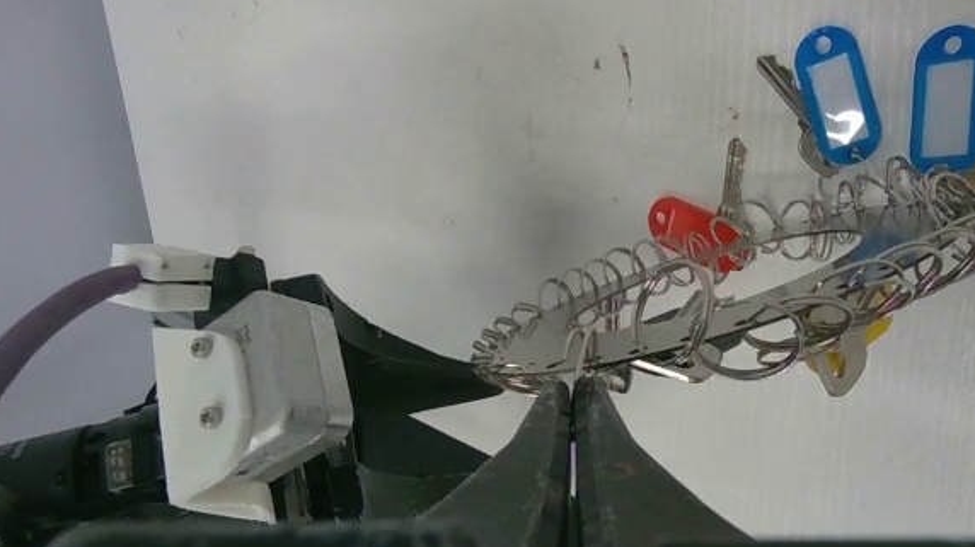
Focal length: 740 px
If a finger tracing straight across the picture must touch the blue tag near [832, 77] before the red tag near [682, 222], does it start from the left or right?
Right
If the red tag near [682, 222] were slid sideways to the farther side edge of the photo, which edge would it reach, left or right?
Left
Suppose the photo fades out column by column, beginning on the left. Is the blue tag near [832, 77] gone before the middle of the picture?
No
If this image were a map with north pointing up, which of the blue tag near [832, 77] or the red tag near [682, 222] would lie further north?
The blue tag
